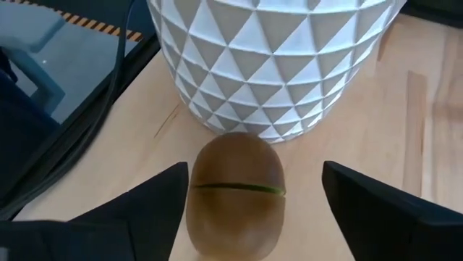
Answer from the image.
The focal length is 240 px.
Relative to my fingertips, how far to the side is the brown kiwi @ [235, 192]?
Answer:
0.011 m left
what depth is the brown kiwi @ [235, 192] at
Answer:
about 0.107 m
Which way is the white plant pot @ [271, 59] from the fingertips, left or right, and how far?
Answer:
0.003 m right
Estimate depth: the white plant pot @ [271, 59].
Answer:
about 0.095 m
